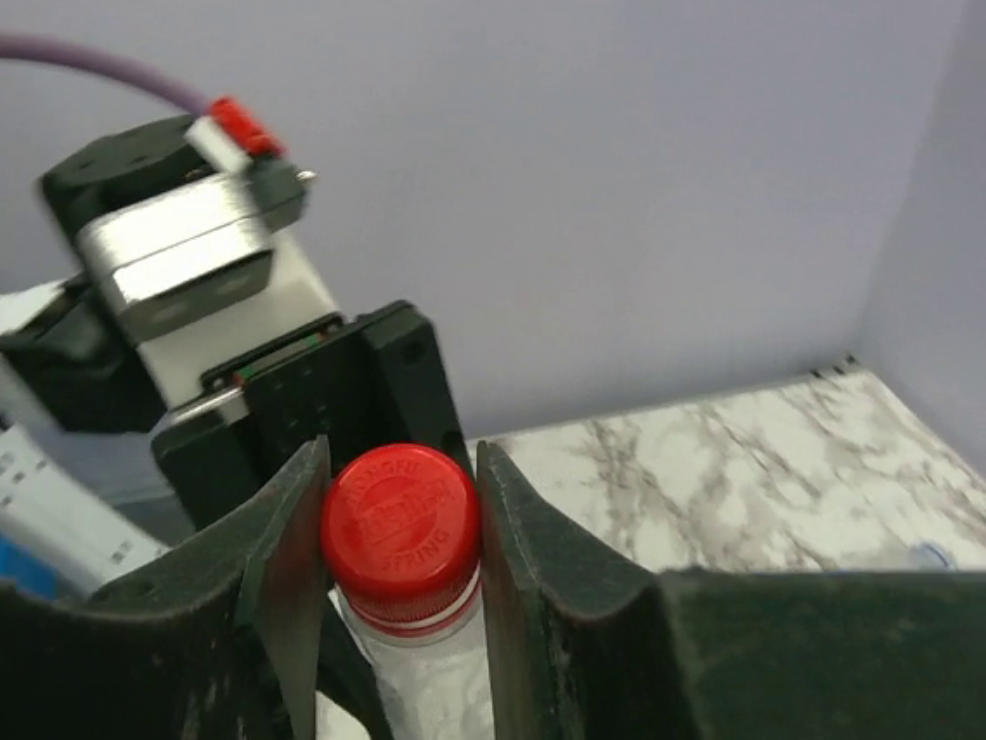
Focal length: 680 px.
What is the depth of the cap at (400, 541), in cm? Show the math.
Physical size ≈ 3.5 cm
Endpoints: (400, 444), (400, 633)
Apparent size = 633 − 444 = 189 px
Distance = focal length × physical size ÷ apparent size = 680 × 3.5 ÷ 189 = 12.6 cm
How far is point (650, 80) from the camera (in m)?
0.619
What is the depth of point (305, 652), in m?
0.111
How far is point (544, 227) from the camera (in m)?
0.699
